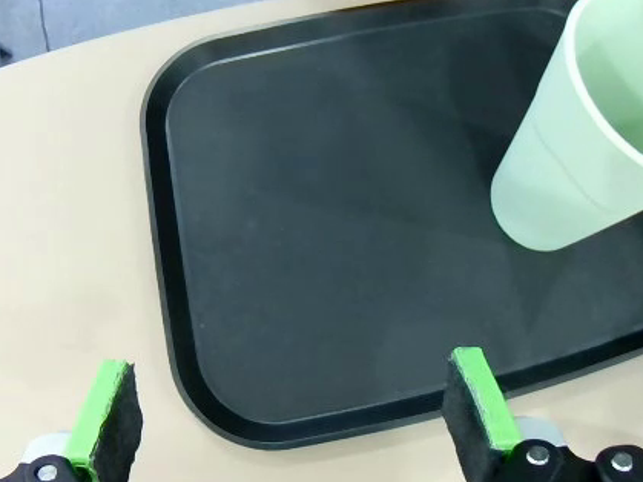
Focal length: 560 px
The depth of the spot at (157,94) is 35 cm.
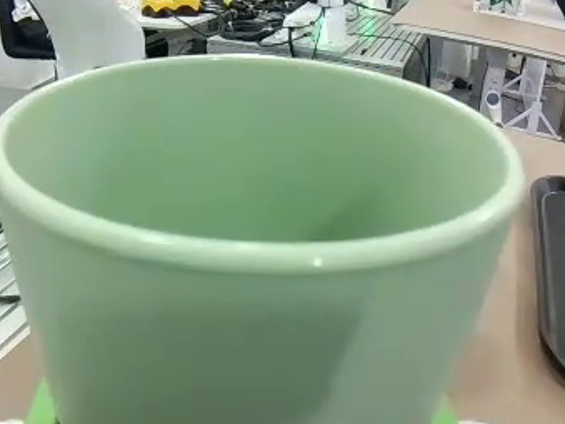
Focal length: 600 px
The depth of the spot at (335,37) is 171 cm.
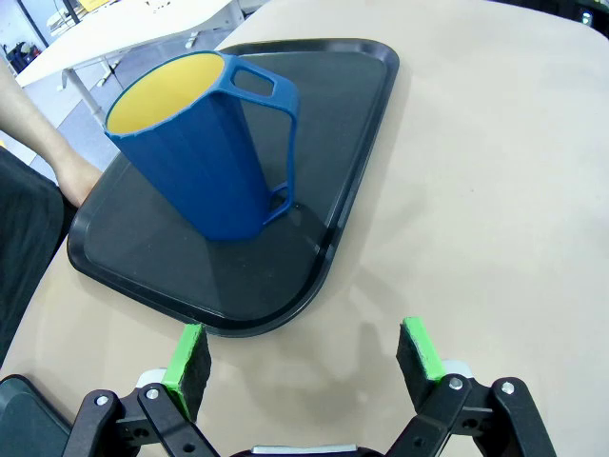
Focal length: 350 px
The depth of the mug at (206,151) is 17 cm.
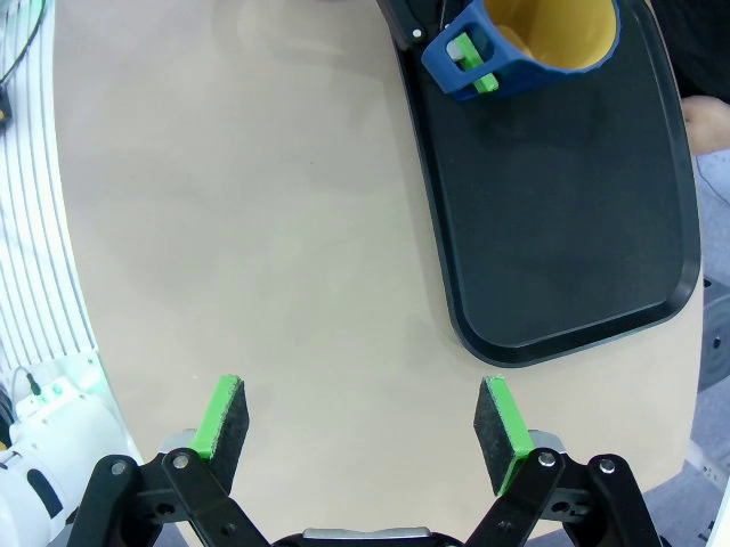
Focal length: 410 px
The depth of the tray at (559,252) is 32 cm.
